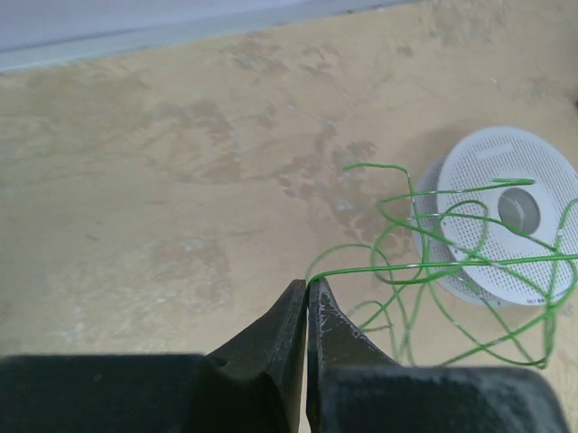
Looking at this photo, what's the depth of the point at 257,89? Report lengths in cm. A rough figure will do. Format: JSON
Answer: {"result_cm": 46}
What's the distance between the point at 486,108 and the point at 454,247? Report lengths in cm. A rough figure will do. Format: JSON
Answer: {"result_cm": 25}
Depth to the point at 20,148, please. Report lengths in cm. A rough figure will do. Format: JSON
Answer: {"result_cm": 40}
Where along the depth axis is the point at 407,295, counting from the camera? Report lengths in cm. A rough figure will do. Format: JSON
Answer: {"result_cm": 42}
